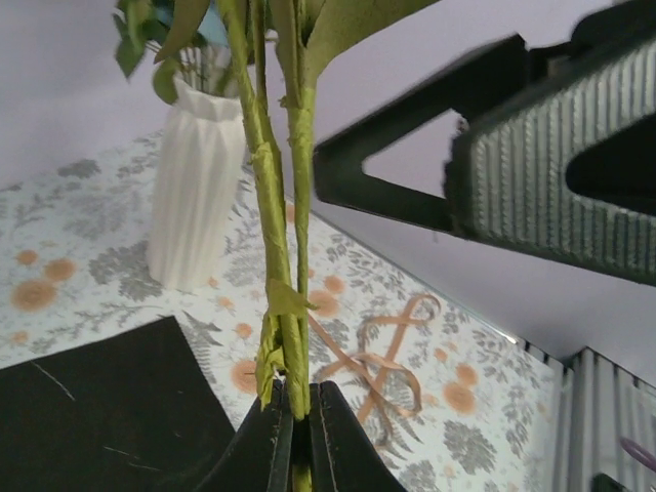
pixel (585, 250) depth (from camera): 3.0 inches
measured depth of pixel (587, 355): 26.7 inches
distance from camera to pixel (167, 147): 15.5 inches
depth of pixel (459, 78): 4.8 inches
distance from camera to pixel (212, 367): 17.6 inches
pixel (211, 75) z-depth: 15.2 inches
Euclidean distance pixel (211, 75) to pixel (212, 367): 11.2 inches
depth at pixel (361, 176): 4.5 inches
